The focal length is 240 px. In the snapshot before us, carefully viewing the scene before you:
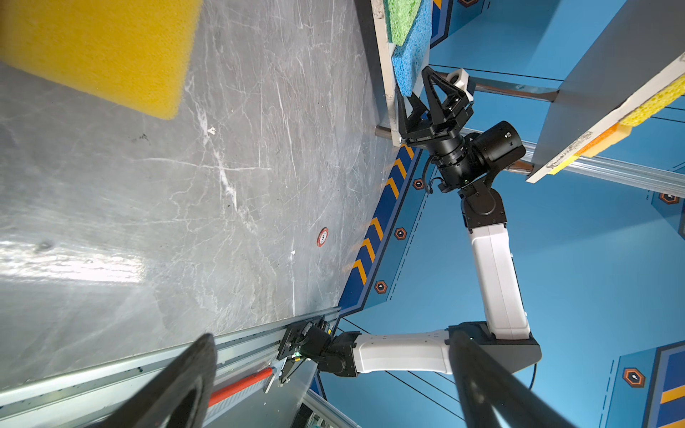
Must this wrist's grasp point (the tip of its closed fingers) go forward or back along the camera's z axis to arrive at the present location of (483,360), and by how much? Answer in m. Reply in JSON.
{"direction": "back", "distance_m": 0.017}

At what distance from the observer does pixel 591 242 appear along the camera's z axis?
72.5 cm

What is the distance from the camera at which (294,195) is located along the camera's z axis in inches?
14.20

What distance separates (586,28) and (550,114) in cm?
18.0

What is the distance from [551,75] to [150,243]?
0.872 m

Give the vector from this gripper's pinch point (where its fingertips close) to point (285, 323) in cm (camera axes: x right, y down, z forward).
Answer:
(-9.6, 16.3, 38.9)

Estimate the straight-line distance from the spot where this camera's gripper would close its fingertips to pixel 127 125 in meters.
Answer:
0.181

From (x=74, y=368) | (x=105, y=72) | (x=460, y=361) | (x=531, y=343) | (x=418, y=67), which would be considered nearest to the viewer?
(x=460, y=361)

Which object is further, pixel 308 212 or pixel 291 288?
pixel 291 288

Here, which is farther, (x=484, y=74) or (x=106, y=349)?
(x=484, y=74)

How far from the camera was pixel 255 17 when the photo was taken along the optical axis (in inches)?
8.42

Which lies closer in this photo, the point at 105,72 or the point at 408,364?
the point at 105,72

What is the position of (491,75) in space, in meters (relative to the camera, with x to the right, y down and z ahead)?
(0.441, -0.351, 0.668)

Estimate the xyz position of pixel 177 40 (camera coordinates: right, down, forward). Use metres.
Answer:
(-0.095, -0.096, 0.146)

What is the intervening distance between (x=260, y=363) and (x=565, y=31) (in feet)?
2.899

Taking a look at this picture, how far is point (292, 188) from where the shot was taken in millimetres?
350

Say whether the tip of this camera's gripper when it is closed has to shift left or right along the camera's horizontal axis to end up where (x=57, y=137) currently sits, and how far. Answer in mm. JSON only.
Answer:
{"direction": "left", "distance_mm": 151}

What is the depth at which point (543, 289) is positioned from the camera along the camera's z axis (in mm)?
729

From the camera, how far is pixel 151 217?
190 millimetres

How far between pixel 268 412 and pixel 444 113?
2.248 ft

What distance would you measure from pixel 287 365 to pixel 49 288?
52.1 centimetres

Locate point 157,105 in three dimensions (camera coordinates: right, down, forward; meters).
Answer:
(-0.108, -0.060, 0.148)

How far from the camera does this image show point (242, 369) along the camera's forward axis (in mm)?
389

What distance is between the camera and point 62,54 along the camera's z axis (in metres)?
0.109

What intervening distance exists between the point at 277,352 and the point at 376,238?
1.765 feet

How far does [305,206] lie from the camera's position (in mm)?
403

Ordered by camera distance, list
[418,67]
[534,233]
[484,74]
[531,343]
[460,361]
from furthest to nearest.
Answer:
[534,233] → [484,74] → [418,67] → [531,343] → [460,361]
